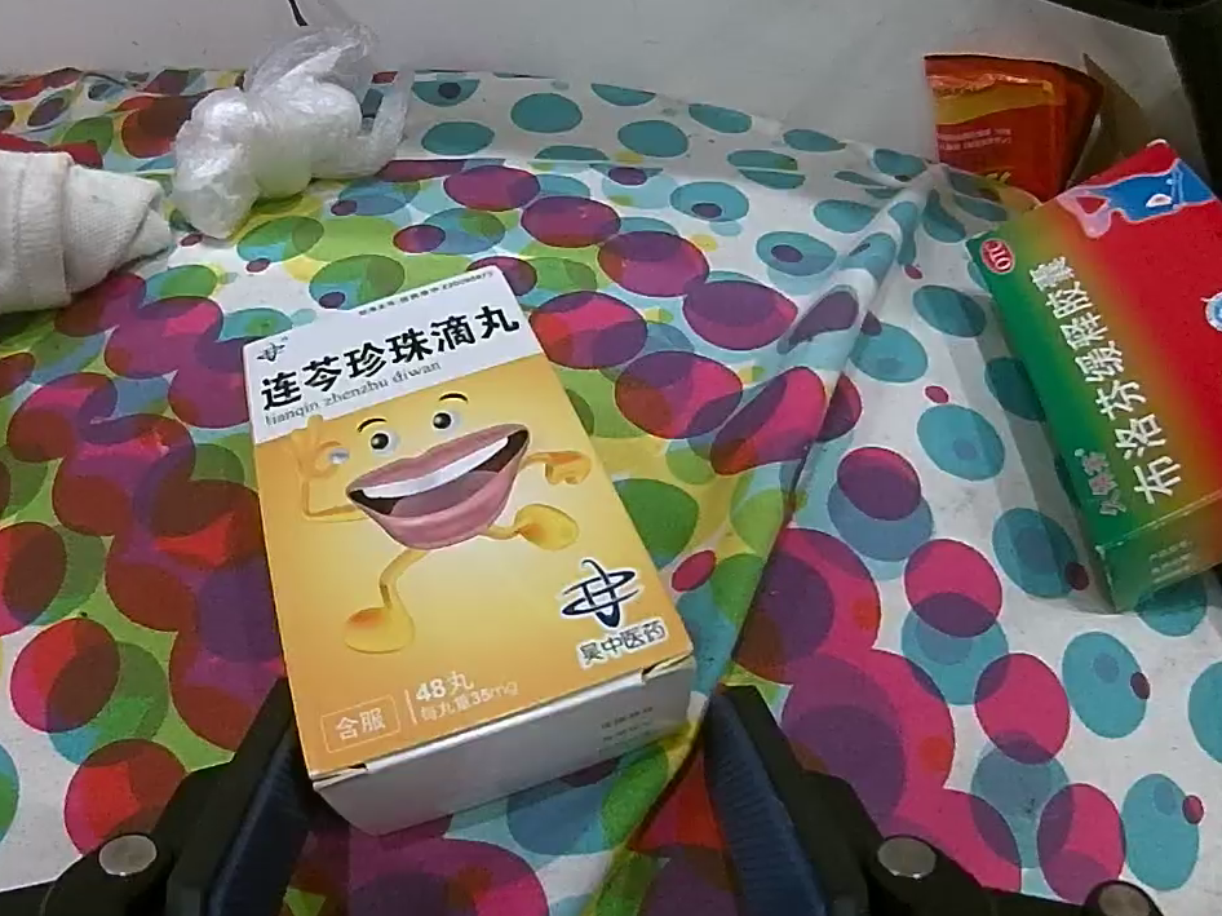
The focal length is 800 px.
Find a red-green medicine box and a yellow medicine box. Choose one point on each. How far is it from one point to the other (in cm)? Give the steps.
Red-green medicine box: at (1182, 359), depth ≈ 12.5 cm
Yellow medicine box: at (472, 603), depth ≈ 10.3 cm
Gap across the image ≈ 15.5 cm
Depth gap = 12.5 - 10.3 = 2.2 cm
Distance = √(gap across the image² + depth gap²) = √(15.5² + 2.2²) = 15.7 cm
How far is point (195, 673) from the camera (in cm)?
12.9
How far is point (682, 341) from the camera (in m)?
0.18
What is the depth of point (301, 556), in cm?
11.0
